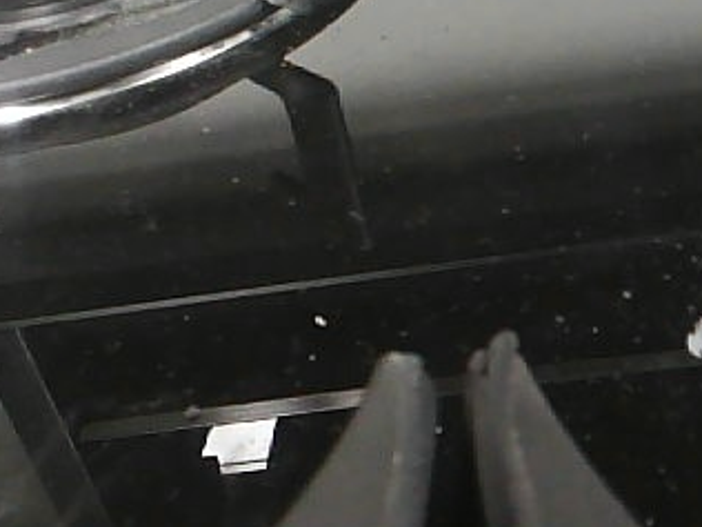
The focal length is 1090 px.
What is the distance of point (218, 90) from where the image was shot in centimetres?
25.2

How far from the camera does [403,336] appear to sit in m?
0.183

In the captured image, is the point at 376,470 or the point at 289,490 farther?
the point at 289,490

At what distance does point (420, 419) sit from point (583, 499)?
18 millimetres

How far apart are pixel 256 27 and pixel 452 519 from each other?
6.59 inches

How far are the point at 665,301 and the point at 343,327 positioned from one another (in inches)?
2.11

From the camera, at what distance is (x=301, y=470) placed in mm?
167

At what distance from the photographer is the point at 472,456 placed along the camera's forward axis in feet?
0.349

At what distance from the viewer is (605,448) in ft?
0.515

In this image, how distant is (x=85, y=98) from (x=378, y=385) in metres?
0.166

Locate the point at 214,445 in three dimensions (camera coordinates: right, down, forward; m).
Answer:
(-0.020, 0.027, 0.175)

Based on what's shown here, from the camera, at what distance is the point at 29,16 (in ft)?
0.914

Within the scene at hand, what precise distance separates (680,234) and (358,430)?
0.352 ft

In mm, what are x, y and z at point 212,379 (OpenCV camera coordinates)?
(-22, 18, 186)

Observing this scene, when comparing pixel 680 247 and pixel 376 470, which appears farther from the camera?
pixel 680 247

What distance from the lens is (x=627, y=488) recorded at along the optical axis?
0.152 meters

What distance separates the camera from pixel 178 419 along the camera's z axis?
18.1 cm

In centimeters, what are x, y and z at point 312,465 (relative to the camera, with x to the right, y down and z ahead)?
(-0.5, 2.9, 16.7)

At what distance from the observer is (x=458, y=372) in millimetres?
174

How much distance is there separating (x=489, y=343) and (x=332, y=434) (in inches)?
1.12
